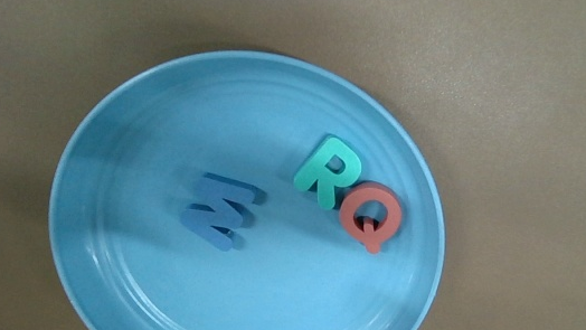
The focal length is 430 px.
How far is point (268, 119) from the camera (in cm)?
21.8
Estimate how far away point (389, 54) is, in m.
0.21
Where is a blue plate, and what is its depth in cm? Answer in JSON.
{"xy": [289, 317], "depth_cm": 25.4}
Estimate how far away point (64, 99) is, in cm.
21.6
